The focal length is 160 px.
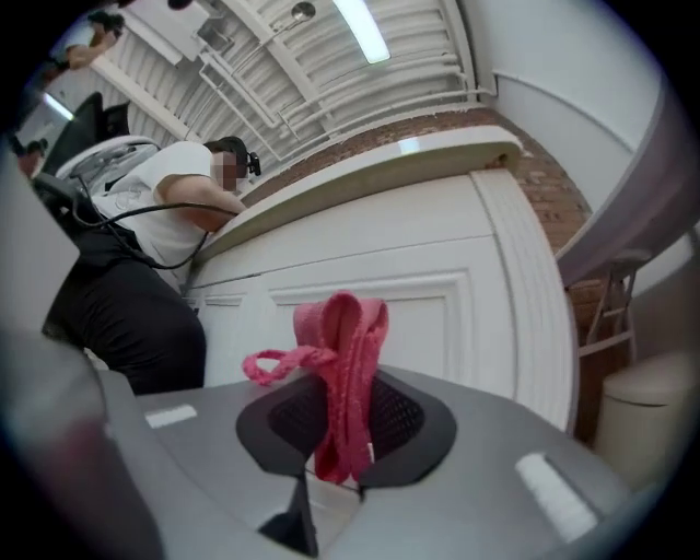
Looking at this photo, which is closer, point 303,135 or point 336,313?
point 336,313

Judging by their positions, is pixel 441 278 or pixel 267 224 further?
pixel 267 224

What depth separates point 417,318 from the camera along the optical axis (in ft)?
0.404

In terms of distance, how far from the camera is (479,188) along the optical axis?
0.439 ft

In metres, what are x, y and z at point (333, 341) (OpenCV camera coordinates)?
(-0.010, 0.033, 0.084)

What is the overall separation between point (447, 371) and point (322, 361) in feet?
0.294

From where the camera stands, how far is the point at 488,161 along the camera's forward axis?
130 mm

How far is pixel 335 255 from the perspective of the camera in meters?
0.186

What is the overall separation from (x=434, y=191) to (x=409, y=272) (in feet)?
0.337

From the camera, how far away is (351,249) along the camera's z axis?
17.8 centimetres

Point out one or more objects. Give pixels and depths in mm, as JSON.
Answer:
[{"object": "cloth", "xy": [345, 362], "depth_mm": 79}]

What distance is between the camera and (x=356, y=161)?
18.6 centimetres

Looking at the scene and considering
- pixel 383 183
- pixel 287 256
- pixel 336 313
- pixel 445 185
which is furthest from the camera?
pixel 287 256

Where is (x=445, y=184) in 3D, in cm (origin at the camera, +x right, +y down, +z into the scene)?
(10.6, -10.8, 15.6)

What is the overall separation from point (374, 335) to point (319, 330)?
3.0cm

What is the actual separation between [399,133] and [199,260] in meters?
1.605

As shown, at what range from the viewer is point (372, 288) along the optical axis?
14.9 cm

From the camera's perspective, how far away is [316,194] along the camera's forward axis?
8.33 inches
